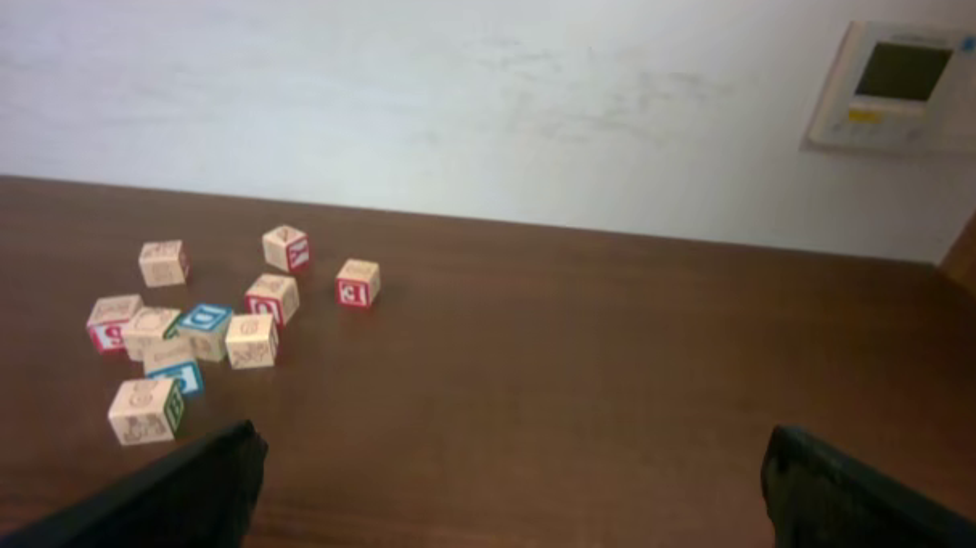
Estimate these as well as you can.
<question>remaining fingertip advance to the large pale block located at column 145, row 413?</question>
<answer>The along-axis distance from the fingertips to the large pale block located at column 145, row 413 works out to 0.179 metres.</answer>
<question>How far do the fingertips need to slide left or right to match up with the large pale block located at column 145, row 413?</question>
<answer>The lateral shift required before the jaws line up with the large pale block located at column 145, row 413 is 0.228 metres left.</answer>
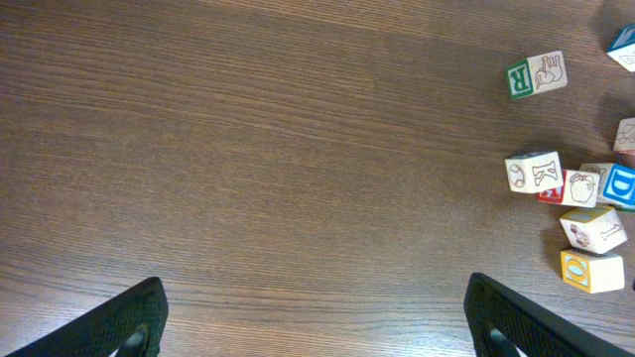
<question>remaining fingertip advance to the large pale block located at column 591, row 271?</question>
<answer>The along-axis distance from the fingertips to the large pale block located at column 591, row 271 works out to 0.143 metres.</answer>
<question>How far do the fingertips need to slide left or right to match up with the large pale block located at column 591, row 271?</question>
<answer>The lateral shift required before the jaws line up with the large pale block located at column 591, row 271 is 0.238 metres right.</answer>
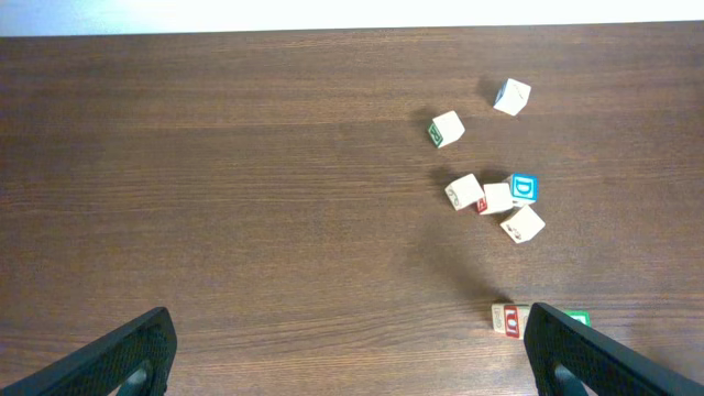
<question>remaining fingertip advance to the large pale block located at column 465, row 193?</question>
<answer>The along-axis distance from the fingertips to the large pale block located at column 465, row 193 works out to 0.307 metres.</answer>
<question>How far do the fingertips need to slide left or right to match up with the large pale block located at column 465, row 193?</question>
<answer>The lateral shift required before the jaws line up with the large pale block located at column 465, row 193 is 0.132 metres right.</answer>
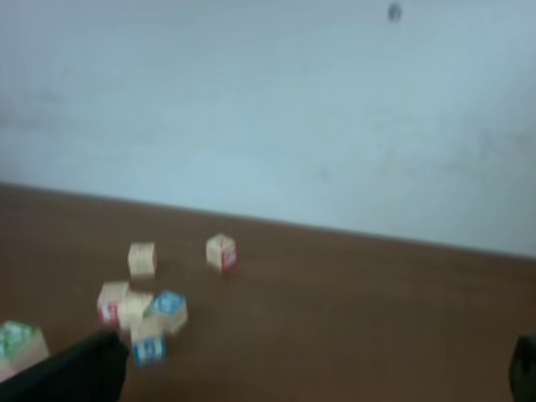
<question>remaining fingertip advance to the large pale block located at column 12, row 348?</question>
<answer>The along-axis distance from the fingertips to the large pale block located at column 12, row 348 works out to 0.136 metres.</answer>
<question>How far do the fingertips need to slide left or right to match up with the large pale block located at column 12, row 348?</question>
<answer>The lateral shift required before the jaws line up with the large pale block located at column 12, row 348 is 0.211 metres left.</answer>
